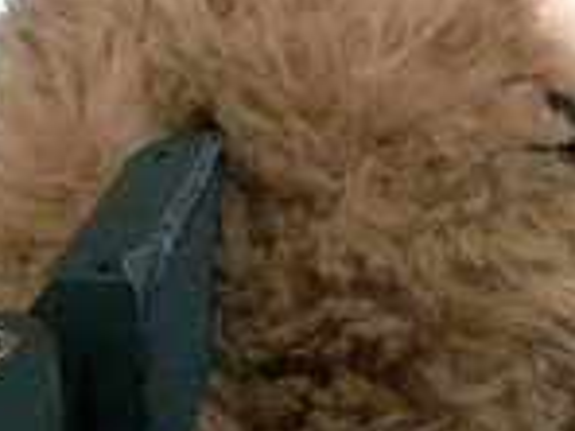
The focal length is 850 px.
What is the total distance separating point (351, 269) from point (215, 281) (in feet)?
0.047

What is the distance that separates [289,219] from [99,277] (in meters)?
0.025

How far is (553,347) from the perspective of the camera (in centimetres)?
8.3

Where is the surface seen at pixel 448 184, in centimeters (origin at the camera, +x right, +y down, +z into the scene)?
(1.6, -0.3, 8.3)

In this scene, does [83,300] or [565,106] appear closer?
[83,300]

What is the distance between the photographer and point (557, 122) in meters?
0.085

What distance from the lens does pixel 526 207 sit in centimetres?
8.4

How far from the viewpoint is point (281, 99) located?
8.8cm

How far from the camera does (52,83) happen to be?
91 mm

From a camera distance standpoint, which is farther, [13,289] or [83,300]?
[13,289]

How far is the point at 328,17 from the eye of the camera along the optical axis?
8.9 cm

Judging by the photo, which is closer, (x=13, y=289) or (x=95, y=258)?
(x=95, y=258)

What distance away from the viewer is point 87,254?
0.069 meters

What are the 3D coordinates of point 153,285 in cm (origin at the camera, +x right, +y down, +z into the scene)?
(-1.0, 0.5, 6.7)

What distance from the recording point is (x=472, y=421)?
0.272ft

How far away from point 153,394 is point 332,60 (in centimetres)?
3.9

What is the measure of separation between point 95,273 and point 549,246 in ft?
0.145

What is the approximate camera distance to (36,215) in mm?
90

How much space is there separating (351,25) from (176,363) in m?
0.039

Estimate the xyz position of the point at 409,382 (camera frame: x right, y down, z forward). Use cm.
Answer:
(1.2, 1.6, 8.3)
